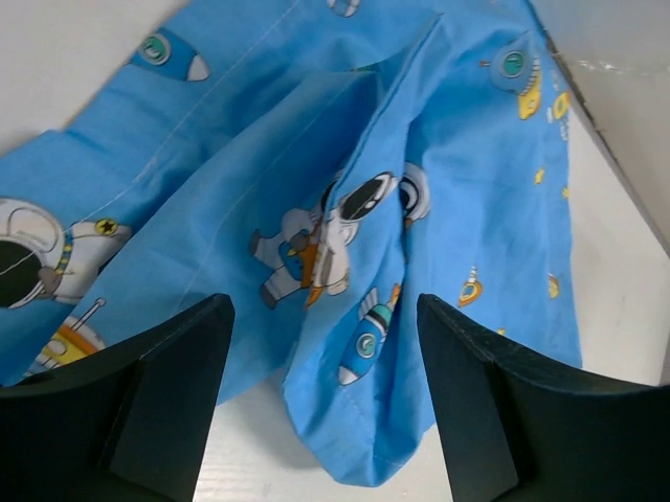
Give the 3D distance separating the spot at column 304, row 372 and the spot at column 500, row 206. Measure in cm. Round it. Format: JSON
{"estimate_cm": 17}
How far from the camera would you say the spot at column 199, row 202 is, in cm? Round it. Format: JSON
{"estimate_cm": 15}
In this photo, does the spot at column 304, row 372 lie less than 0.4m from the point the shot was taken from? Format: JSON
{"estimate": true}
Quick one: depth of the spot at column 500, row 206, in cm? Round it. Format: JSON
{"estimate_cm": 26}
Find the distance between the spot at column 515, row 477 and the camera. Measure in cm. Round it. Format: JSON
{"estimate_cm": 7}
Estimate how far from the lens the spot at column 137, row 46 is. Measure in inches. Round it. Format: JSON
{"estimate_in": 6}
